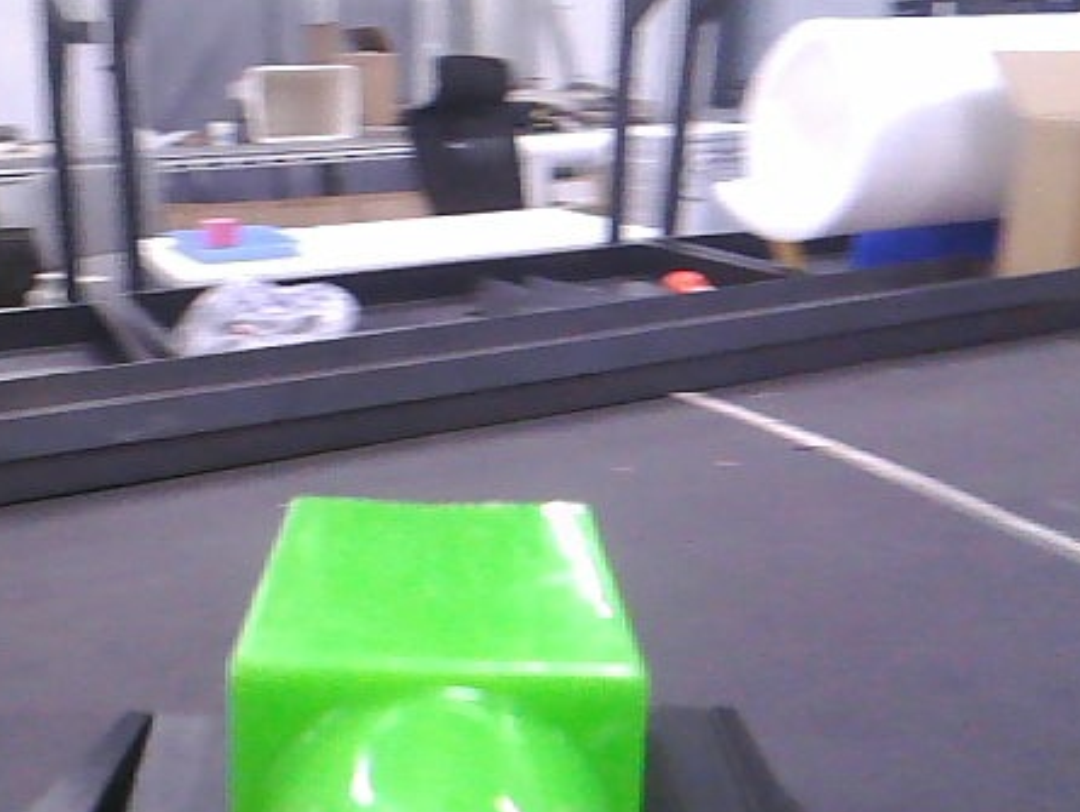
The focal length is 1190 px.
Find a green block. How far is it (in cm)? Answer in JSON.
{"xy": [439, 672], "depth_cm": 10.2}
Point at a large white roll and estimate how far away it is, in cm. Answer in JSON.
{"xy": [880, 119], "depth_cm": 182.6}
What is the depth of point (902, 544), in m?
0.904
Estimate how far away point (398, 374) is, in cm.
111.4
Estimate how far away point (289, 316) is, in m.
1.465
